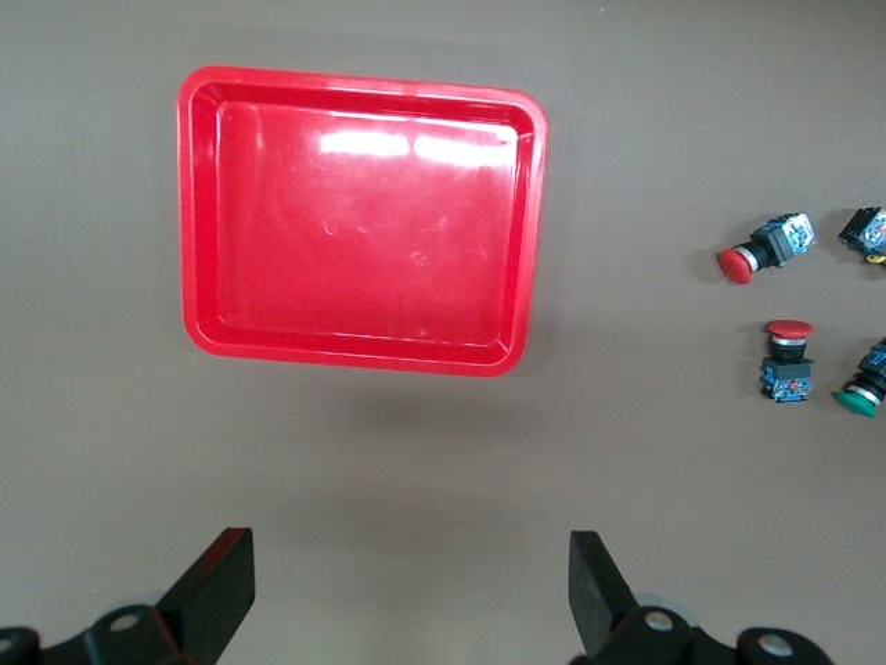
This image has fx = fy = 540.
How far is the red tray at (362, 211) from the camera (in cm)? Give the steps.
Physical size ≈ 32.7 cm
Opposite edges: (181, 207), (536, 236)
Apparent size = √((536 − 181)² + (236 − 207)²) = 356 px
Depth = focal length × physical size / apparent size = 540 × 32.7 / 356 = 49.6 cm
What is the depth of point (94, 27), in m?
0.482
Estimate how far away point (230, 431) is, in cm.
56.9
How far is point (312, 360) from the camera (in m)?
0.523
